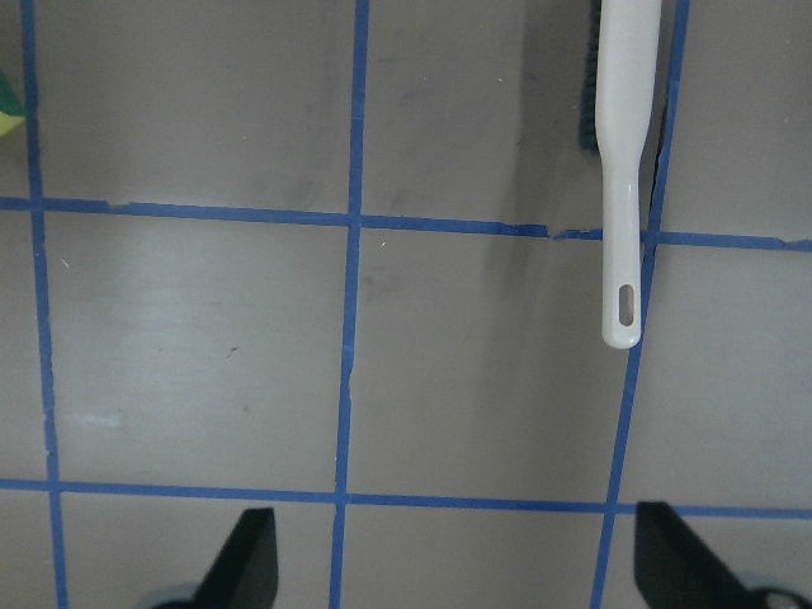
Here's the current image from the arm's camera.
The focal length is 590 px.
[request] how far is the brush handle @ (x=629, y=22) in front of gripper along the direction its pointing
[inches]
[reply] approx. 9.7 inches
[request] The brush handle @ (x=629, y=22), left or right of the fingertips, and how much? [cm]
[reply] 12.9 centimeters right
